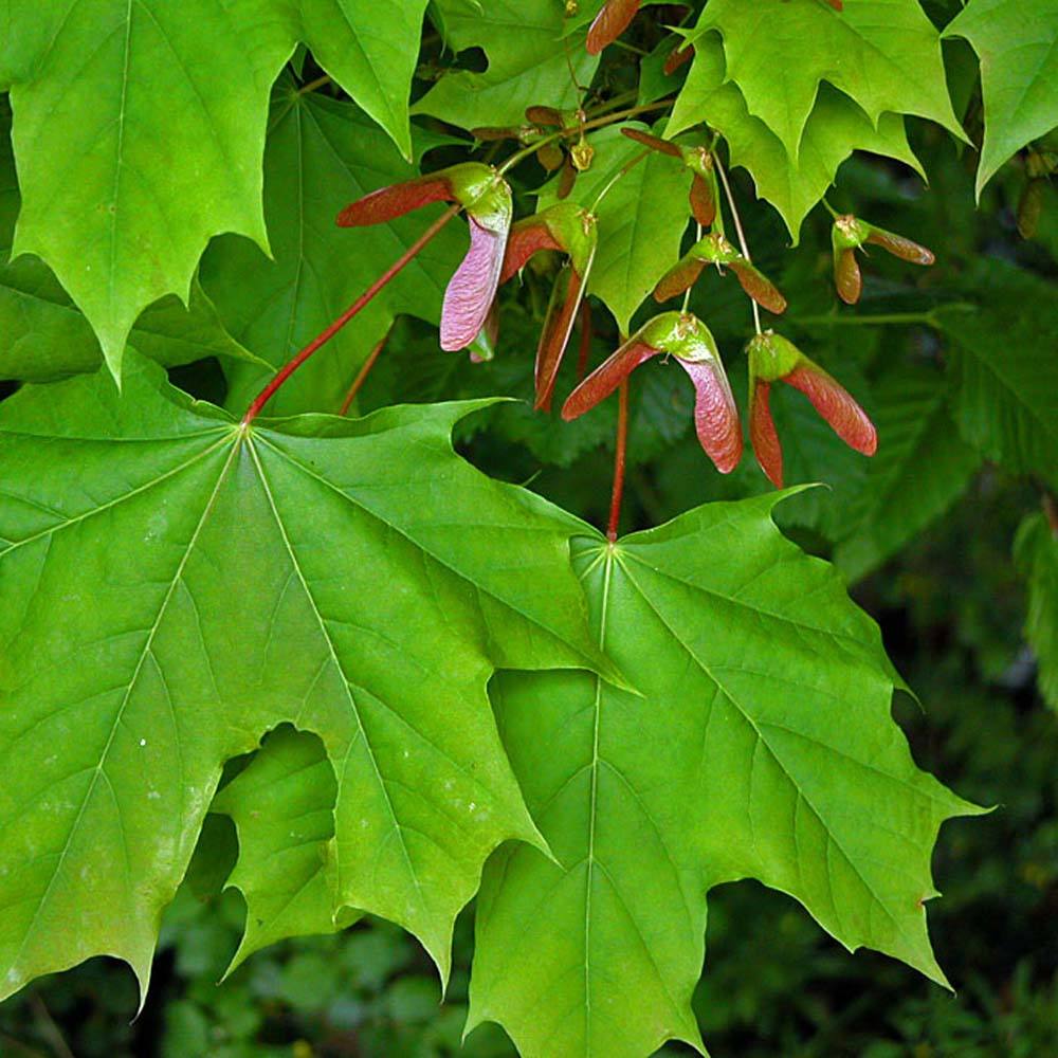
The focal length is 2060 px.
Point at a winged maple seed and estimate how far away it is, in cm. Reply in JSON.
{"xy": [567, 285], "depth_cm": 42.6}
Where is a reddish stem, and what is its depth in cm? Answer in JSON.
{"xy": [346, 315], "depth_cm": 41.8}
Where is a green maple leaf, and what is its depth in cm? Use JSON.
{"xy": [323, 253], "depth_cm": 44.2}
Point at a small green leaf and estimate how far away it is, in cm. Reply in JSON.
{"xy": [769, 150], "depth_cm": 40.6}
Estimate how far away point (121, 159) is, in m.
0.372
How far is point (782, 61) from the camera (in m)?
0.396
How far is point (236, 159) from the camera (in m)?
0.374
